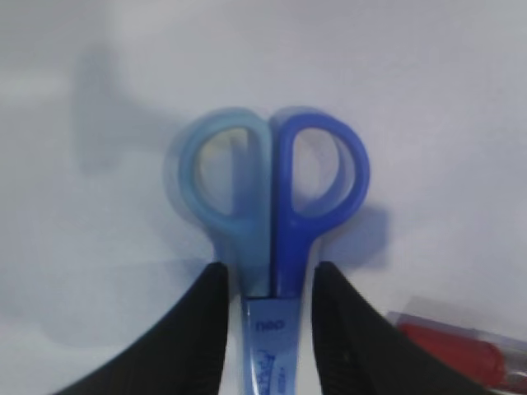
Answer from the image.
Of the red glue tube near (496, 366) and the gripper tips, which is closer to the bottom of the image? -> the red glue tube near (496, 366)
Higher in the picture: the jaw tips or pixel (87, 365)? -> the jaw tips
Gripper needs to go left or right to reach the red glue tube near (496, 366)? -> right
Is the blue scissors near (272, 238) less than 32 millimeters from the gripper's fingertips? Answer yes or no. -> yes
